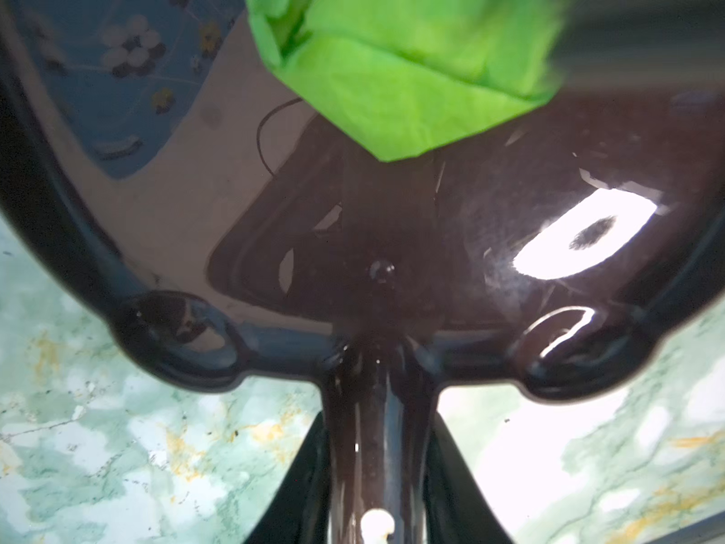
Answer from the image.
Q: What's the z-distance of pixel (64, 325) from the camera? Reply in plain English.
A: Seen from the camera, pixel (64, 325) lies at a depth of 4.3 inches.
Q: What depth would a depth sensor at the camera report for pixel (246, 478)? Reply in plain English.
A: The distance between the camera and pixel (246, 478) comes out to 5.6 inches.
Q: the depth at pixel (19, 307)? Reply in plain English.
A: In camera coordinates, pixel (19, 307) has a depth of 4.2 inches.
Q: Which is nearer in depth, pixel (186, 440) or pixel (106, 20)? Reply in plain English.
A: Comparing how far pixel (186, 440) and pixel (106, 20) are from the camera, the nearer is pixel (106, 20).
Q: I need the actual distance from pixel (64, 325) to pixel (19, 307), not the on-screen one. Reply in plain English.
A: Between pixel (64, 325) and pixel (19, 307), the distance is 0.5 inches.
Q: Between pixel (703, 340) and pixel (136, 116), which is nearer the lens? Reply in plain English.
A: Depth-wise, of pixel (136, 116) and pixel (703, 340), the nearer is pixel (136, 116).
